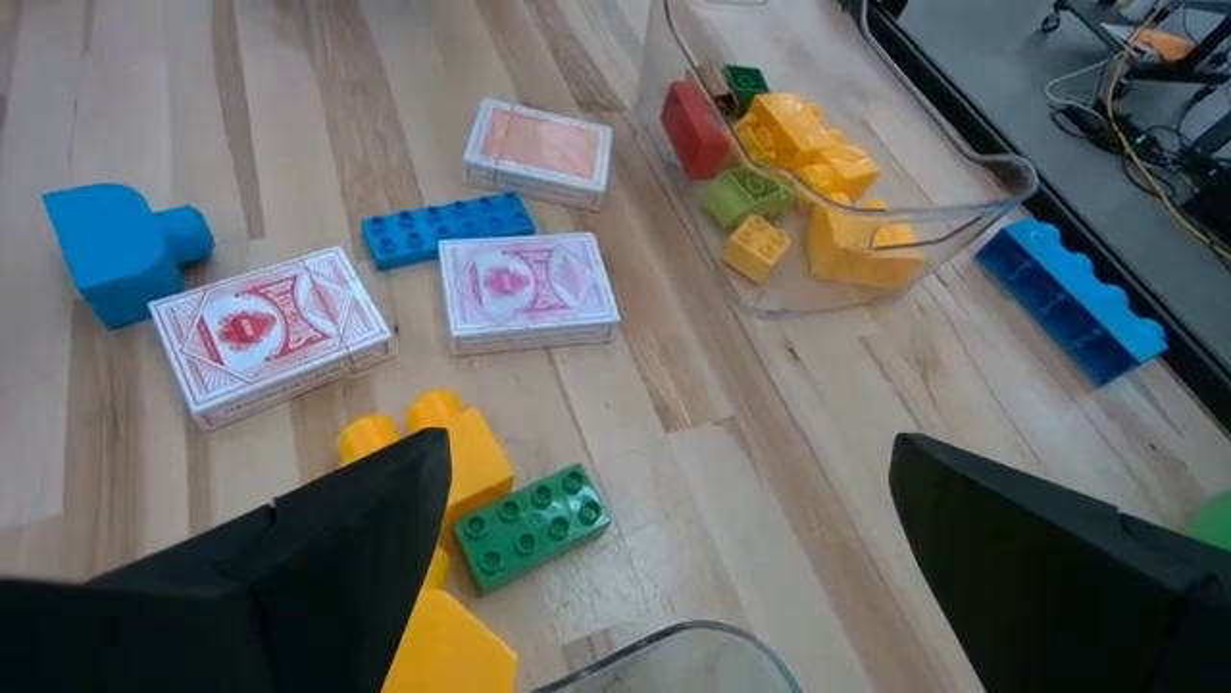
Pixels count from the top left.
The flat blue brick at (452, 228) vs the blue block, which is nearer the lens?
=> blue block
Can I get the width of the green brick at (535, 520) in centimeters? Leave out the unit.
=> 3.3
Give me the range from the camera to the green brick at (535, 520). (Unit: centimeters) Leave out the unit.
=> 27.8
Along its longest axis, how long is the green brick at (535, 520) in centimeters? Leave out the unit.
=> 6.5
